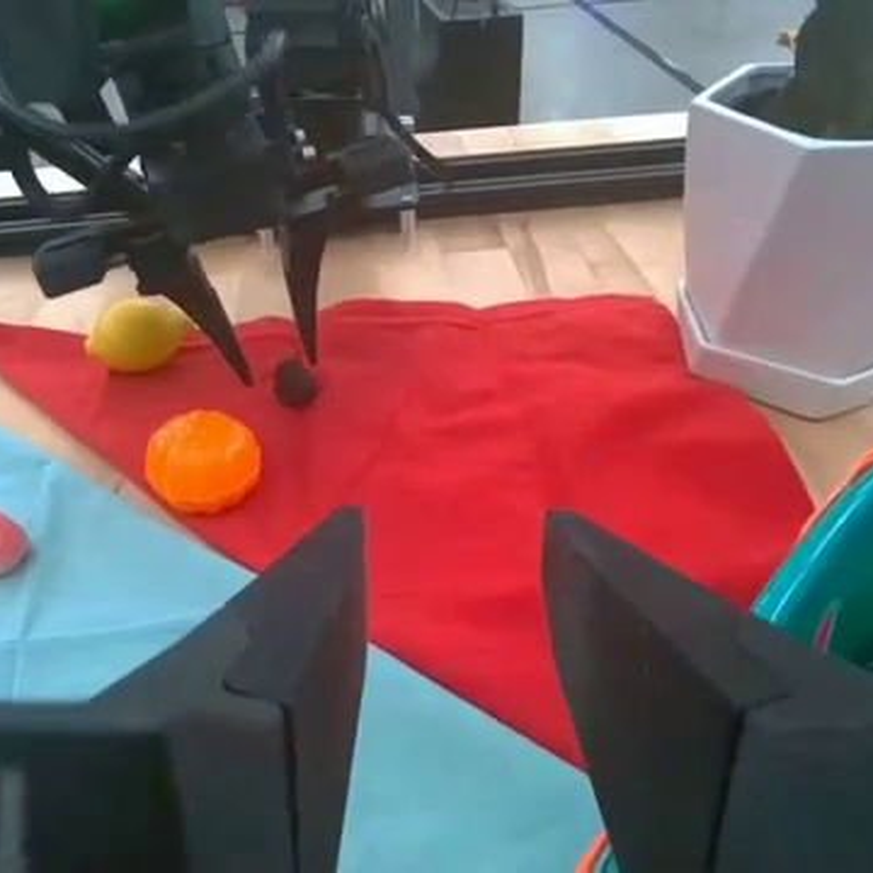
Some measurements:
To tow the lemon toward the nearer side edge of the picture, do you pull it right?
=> no
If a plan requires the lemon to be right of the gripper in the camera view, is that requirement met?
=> no
